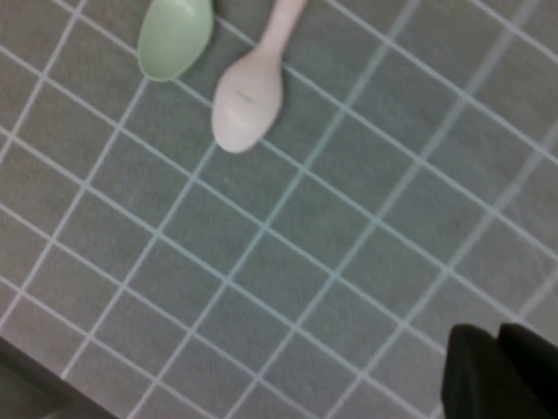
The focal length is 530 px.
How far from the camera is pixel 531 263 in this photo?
0.293 meters

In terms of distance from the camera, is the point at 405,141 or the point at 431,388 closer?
the point at 405,141

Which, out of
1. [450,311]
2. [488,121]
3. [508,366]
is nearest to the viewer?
[508,366]

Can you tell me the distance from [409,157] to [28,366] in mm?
263

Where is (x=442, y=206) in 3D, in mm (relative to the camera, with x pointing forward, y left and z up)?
(291, -89, 1)

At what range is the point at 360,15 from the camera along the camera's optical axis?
276 mm

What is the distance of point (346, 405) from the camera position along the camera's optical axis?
0.320 m

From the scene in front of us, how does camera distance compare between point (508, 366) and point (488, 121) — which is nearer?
point (508, 366)

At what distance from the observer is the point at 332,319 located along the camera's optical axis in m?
0.310

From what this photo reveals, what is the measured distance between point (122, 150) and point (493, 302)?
0.223 metres

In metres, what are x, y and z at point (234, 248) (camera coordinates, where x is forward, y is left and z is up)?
(0.306, 0.026, -0.022)

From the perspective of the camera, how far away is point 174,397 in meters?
0.329

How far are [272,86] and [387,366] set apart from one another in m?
0.173

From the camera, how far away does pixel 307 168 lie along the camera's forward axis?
0.293 m

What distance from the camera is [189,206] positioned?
0.303 metres

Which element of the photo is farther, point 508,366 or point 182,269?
point 182,269

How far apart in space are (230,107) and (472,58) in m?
0.126

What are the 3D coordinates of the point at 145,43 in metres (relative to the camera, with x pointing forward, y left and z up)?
(0.288, 0.071, 0.088)

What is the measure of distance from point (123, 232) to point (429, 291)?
0.583 ft

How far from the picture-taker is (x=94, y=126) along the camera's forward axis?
29.8cm

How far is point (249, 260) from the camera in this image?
1.007ft

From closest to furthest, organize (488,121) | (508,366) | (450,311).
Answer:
1. (508,366)
2. (488,121)
3. (450,311)
